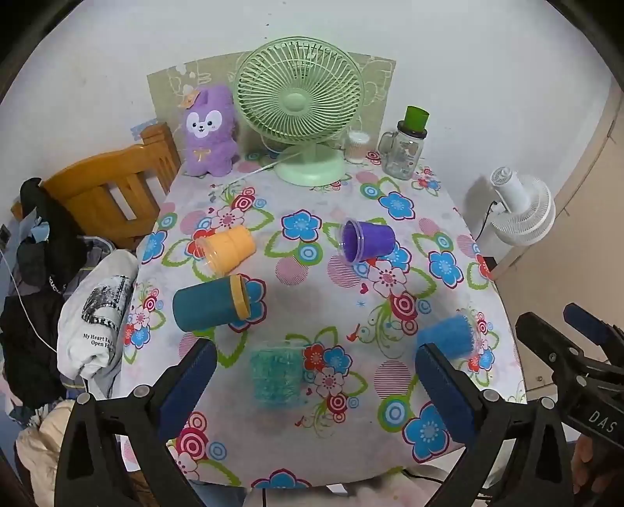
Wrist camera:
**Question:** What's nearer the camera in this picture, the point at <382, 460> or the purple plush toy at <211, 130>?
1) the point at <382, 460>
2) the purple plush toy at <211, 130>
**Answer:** 1

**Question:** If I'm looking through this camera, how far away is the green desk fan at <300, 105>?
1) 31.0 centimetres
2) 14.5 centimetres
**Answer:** 1

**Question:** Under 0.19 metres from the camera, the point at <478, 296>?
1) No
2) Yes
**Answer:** 1

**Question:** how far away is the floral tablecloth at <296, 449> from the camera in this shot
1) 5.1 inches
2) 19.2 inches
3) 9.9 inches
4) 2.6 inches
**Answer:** 3

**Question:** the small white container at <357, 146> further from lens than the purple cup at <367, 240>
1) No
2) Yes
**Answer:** 2

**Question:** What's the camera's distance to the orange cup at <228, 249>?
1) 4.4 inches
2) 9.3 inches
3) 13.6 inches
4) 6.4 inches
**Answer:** 3

